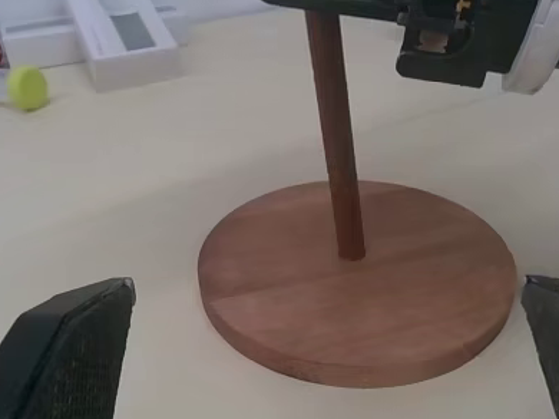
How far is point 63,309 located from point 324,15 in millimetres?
139

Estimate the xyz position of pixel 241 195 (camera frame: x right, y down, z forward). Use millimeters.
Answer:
(-23, -8, 343)

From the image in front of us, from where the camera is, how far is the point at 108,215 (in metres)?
0.329

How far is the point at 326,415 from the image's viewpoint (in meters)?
0.204

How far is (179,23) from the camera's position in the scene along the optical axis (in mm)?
640

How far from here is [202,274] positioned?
0.262 meters

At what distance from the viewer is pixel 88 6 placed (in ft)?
1.843

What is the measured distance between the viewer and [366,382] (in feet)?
0.699

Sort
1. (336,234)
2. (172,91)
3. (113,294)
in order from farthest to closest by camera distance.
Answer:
(172,91) > (336,234) > (113,294)

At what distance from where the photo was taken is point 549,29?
15.5cm

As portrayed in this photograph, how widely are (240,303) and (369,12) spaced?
0.427 ft

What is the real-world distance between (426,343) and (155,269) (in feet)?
0.452

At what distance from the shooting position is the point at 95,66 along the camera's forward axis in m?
0.504

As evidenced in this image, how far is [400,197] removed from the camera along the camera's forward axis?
1.024 feet

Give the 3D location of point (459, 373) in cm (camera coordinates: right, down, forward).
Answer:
(7.1, 6.5, 21.8)

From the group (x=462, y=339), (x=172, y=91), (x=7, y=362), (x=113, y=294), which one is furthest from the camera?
(x=172, y=91)

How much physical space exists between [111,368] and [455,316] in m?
0.175

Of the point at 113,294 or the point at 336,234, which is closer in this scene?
the point at 113,294

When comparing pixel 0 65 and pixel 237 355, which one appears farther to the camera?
pixel 0 65

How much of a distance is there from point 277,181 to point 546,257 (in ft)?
0.524

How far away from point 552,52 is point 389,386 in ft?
0.424

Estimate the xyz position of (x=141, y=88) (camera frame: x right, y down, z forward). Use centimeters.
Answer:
(-12.6, -11.1, 52.4)

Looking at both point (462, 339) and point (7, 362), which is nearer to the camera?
point (7, 362)
